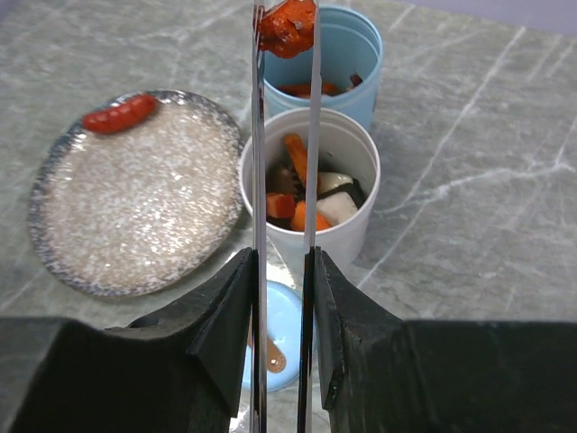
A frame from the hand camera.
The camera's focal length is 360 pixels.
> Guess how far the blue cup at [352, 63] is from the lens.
358 mm
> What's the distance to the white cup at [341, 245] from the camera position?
292 mm
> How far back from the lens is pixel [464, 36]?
475 mm
